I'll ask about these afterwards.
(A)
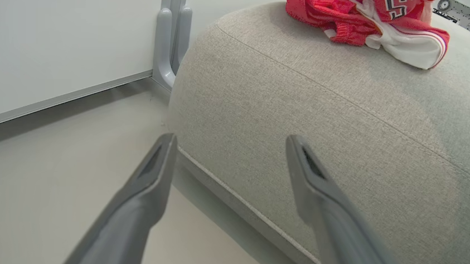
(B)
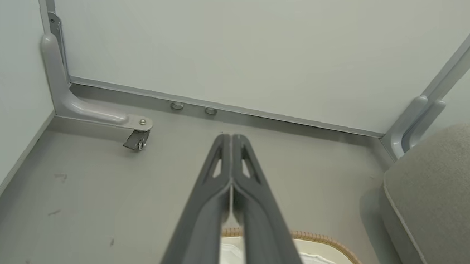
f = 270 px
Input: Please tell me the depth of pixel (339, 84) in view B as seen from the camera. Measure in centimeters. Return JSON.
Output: {"estimate_cm": 74.5}
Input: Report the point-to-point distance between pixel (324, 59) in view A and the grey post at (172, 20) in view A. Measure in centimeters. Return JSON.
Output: {"estimate_cm": 45.9}
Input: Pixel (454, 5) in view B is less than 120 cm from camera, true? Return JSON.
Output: {"estimate": true}
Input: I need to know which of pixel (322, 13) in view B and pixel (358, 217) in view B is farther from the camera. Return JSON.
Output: {"estimate": "pixel (358, 217) in view B"}
